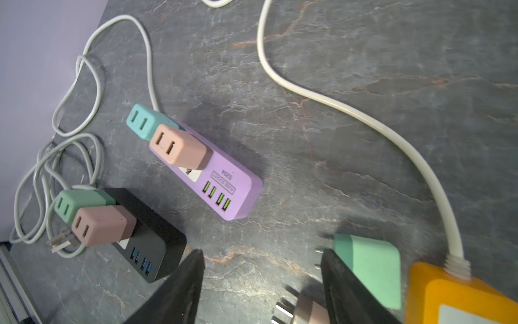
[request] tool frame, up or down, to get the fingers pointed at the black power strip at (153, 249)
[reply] down
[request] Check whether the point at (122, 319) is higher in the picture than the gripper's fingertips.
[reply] no
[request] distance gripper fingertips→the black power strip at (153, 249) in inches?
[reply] 7.1 inches
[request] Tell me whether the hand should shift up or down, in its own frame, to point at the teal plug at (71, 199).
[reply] down
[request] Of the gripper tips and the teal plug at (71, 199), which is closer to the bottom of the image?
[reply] the gripper tips
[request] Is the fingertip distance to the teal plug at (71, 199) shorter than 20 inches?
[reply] yes
